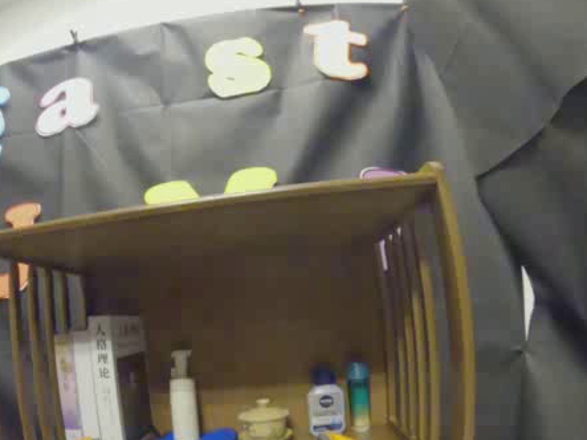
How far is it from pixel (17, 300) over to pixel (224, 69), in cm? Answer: 107.9
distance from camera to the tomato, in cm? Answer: tomato not visible
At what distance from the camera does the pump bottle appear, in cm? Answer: 63.5
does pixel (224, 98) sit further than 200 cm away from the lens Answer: no
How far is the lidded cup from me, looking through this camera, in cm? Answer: 59.8
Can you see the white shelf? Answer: no
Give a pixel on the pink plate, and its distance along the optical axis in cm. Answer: pink plate not visible
